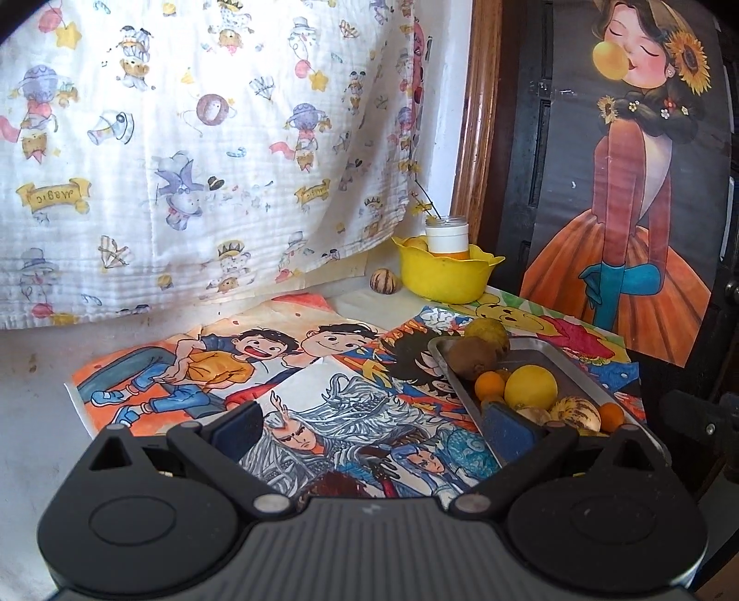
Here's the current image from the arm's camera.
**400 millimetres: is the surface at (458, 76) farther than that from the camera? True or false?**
True

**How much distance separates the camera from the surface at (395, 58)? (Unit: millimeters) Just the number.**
489

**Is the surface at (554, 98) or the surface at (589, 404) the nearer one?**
surface at (589, 404)

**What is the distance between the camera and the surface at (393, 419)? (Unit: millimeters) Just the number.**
301

